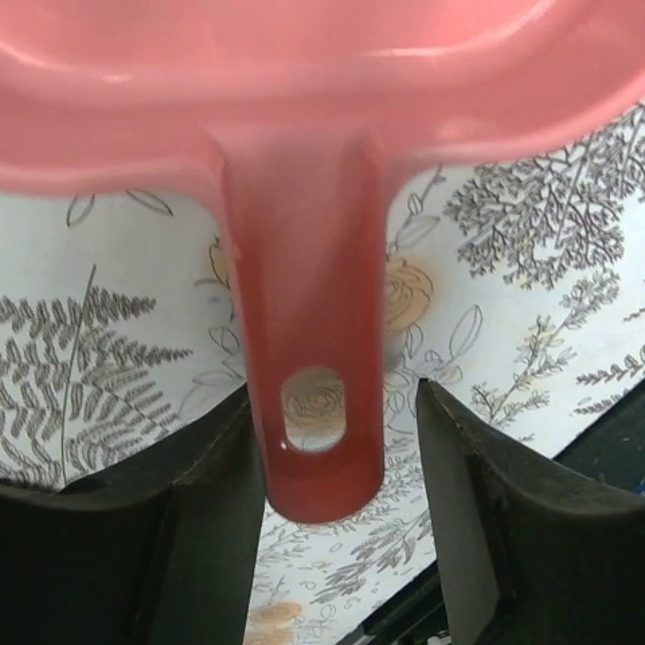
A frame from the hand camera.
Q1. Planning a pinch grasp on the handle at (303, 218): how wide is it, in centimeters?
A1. Roughly 3.1 centimeters.

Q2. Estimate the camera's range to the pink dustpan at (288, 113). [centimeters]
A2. Roughly 9.5 centimeters.

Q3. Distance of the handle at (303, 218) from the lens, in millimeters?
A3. Roughly 100 millimeters.

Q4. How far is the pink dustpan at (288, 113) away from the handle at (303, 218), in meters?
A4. Roughly 0.019 meters.

